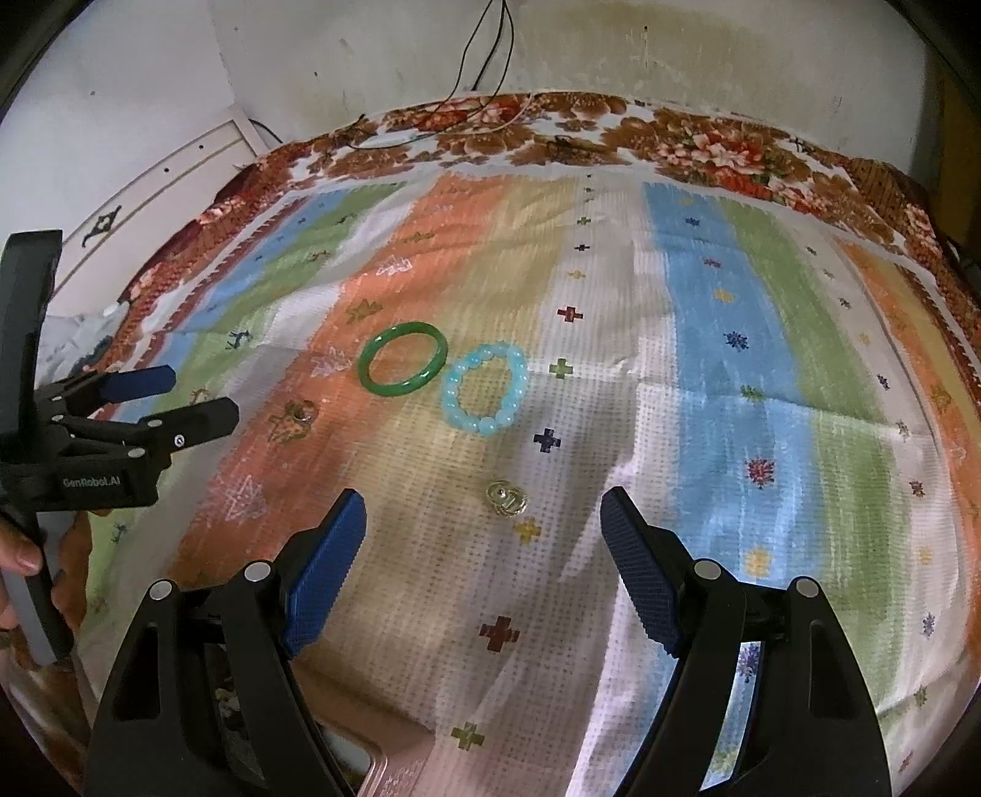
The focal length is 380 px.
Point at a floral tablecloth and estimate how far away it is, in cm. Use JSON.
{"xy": [706, 141], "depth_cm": 52.3}
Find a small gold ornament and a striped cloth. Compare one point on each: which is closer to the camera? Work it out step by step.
Small gold ornament: at (507, 498), depth: about 20.7 cm
Striped cloth: at (706, 344), depth: about 25.4 cm
Comparison: 20.7 < 25.4
Closer: small gold ornament
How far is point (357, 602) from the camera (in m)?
0.18
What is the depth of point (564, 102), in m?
0.64
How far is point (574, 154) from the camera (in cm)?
54.1
